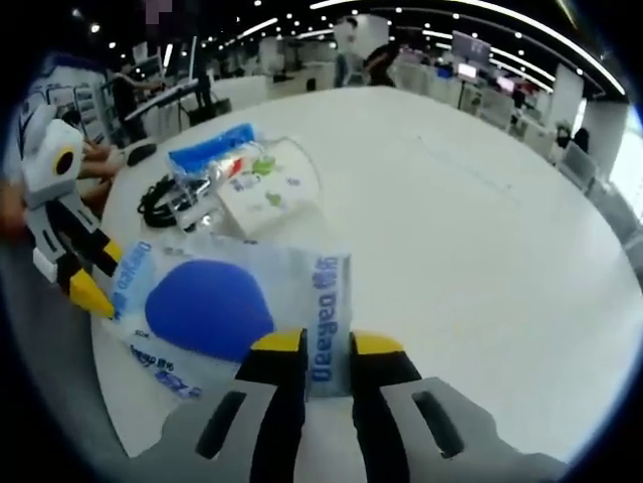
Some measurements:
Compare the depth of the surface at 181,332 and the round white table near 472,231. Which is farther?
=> round white table near 472,231
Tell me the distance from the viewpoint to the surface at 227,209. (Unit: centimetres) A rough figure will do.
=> 16
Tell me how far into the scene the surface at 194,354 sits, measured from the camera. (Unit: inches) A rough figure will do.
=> 4
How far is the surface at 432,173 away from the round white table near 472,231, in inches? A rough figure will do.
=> 5
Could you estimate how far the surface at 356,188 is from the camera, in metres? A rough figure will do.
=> 0.24
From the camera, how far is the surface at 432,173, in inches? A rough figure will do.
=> 11
